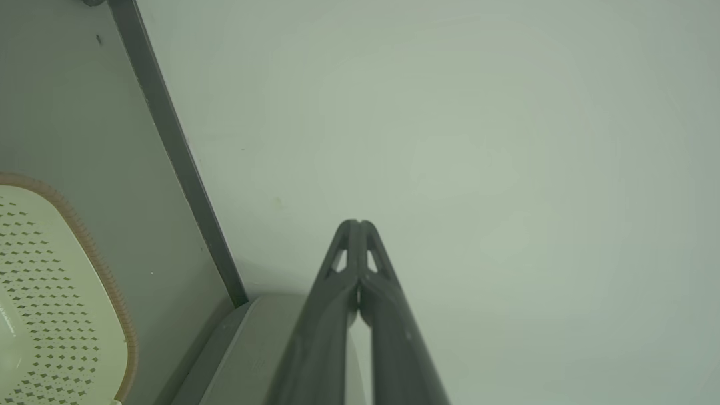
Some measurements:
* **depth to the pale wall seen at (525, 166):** 590 mm
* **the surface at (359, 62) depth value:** 539 mm
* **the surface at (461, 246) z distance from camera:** 680 mm
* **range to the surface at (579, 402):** 835 mm
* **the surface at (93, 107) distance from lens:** 507 mm
